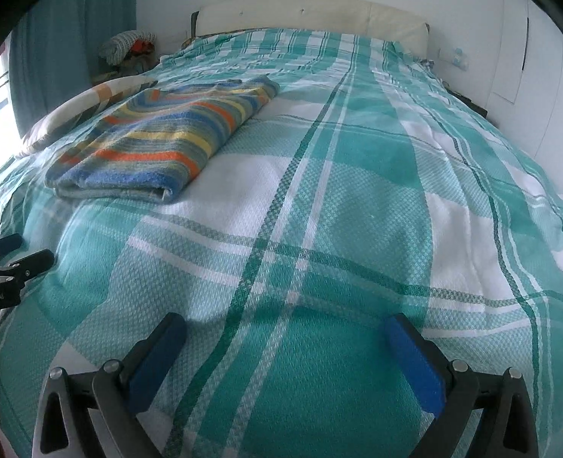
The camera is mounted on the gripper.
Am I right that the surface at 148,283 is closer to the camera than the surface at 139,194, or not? yes
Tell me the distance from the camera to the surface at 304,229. about 12.7cm
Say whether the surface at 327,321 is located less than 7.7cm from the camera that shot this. no
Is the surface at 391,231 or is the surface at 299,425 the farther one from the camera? the surface at 391,231
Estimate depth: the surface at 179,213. about 13.3cm
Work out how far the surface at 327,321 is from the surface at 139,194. about 14.2cm
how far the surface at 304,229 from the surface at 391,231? about 5.2cm
